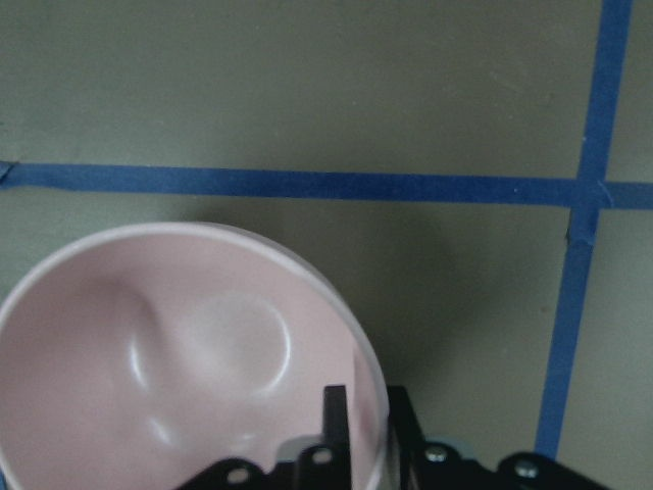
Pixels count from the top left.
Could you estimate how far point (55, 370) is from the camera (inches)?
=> 6.2 inches
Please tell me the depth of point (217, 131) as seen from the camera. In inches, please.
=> 6.8 inches
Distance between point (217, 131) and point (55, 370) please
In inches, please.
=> 3.9 inches
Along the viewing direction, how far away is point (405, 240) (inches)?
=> 7.1 inches
